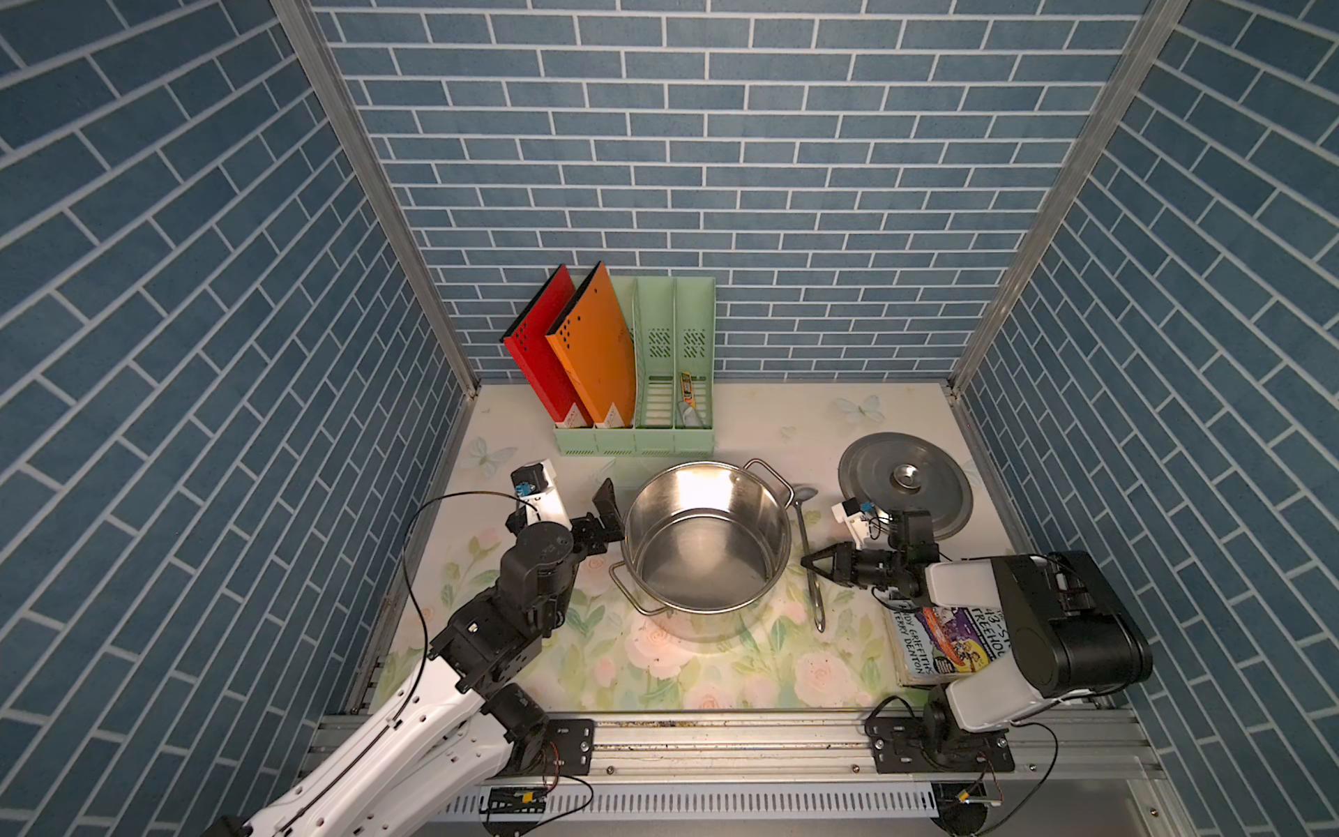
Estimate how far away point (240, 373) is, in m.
0.63
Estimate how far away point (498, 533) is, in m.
0.98
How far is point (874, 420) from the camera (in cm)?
117.3
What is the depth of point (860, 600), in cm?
90.0
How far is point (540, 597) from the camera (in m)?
0.53
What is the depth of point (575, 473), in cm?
107.2
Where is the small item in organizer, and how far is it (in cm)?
(691, 415), 114.7 cm
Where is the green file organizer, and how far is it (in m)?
(674, 323), 1.125 m
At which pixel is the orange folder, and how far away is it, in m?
(593, 340), 0.909 m
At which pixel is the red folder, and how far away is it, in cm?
(527, 336), 90.6 cm
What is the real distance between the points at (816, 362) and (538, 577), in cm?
89.8
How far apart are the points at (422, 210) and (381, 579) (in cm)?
67.2
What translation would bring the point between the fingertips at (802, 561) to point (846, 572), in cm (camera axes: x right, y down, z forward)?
4.9, -0.7, -9.6
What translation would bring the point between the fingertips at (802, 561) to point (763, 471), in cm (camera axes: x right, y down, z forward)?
-7.5, -16.3, -4.6
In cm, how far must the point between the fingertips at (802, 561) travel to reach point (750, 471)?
19.3
